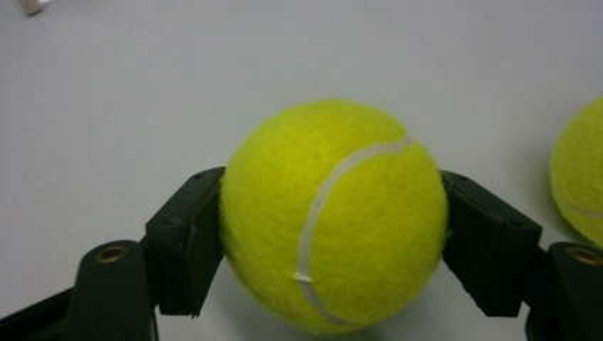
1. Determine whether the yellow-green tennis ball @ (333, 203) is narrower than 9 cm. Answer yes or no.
yes
